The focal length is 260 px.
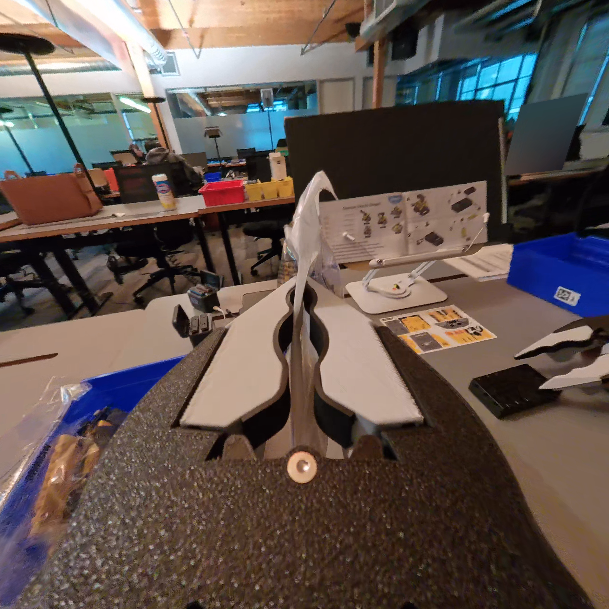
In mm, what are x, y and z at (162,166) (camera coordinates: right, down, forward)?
(-1190, -1156, 2138)

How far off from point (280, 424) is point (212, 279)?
2.182ft

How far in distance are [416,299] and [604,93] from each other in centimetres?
749.9

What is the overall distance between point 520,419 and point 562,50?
8241 mm

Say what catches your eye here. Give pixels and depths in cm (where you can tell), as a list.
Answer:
- white stand [395,290]: 67.6 cm
- open instruction booklet [405,220]: 53.0 cm
- clear plastic bag [308,230]
- block [514,389]: 38.1 cm

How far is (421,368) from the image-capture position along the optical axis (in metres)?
0.079

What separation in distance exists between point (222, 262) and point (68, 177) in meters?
1.437

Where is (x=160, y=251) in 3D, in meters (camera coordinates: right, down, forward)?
(-0.970, -0.359, 1.719)

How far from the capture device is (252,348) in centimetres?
8.6

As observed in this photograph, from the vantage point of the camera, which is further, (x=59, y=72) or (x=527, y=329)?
(x=59, y=72)

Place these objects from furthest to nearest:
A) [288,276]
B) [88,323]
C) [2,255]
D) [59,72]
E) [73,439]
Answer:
[59,72] > [2,255] > [88,323] > [73,439] > [288,276]

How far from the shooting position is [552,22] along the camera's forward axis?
494.3cm

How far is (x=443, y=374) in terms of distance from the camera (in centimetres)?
44.4

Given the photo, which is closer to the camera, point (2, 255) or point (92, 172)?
point (2, 255)

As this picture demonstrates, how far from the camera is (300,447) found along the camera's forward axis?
0.395ft

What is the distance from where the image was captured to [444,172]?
52.6cm

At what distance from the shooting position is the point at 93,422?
0.322m

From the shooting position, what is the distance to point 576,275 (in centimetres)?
52.8
